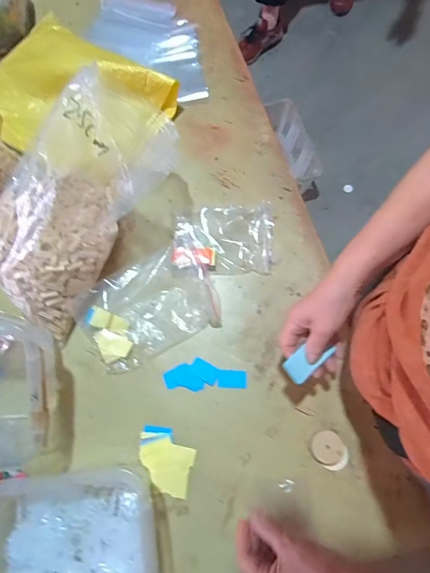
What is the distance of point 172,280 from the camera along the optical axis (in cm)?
60.7

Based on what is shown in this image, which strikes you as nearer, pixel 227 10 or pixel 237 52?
pixel 237 52

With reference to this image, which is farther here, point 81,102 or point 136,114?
point 136,114

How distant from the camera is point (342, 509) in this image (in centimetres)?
53.7

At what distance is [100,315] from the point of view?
1.918 ft

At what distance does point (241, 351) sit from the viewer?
589 mm

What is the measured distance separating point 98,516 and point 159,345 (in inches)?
9.89

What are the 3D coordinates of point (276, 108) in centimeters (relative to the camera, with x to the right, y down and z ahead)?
(24.6, -73.1, 149.5)

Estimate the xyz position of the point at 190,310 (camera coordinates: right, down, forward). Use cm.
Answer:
(-4.2, 3.8, 60.1)

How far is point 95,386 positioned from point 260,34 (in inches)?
64.28

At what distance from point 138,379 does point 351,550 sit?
36.6 centimetres

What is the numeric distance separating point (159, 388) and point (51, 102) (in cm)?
58.4

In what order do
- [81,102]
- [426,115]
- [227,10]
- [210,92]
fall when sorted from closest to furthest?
1. [81,102]
2. [210,92]
3. [426,115]
4. [227,10]

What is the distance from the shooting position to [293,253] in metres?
0.63

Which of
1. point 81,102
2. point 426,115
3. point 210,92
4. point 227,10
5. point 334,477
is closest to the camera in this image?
point 81,102

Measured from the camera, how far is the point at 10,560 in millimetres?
503

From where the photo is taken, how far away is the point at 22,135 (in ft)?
2.21

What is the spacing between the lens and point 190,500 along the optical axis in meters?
0.54

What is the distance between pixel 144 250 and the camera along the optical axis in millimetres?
627

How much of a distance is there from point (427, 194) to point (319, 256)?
0.26m

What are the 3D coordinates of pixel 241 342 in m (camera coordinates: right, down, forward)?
(0.040, 0.088, 0.594)

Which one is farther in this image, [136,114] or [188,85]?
[188,85]

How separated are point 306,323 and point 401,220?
157mm
